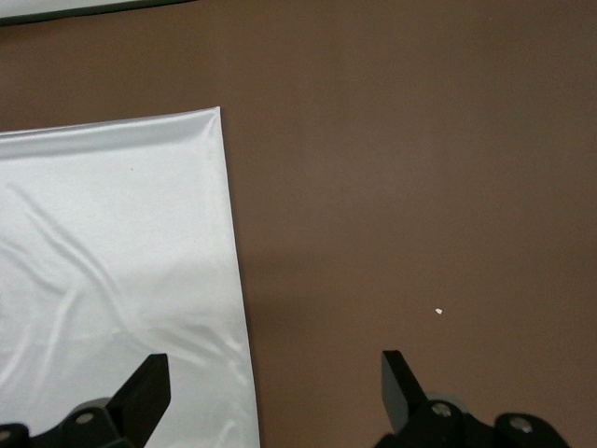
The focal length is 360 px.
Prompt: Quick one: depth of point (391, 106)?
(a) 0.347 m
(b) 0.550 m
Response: b

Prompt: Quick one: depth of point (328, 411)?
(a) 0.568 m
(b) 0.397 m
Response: a

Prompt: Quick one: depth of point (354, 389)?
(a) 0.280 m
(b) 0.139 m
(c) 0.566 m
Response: c

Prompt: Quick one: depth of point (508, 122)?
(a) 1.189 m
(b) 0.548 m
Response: b

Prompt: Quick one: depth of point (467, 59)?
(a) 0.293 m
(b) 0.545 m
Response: b

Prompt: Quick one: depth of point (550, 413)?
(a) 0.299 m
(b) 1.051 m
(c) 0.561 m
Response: c

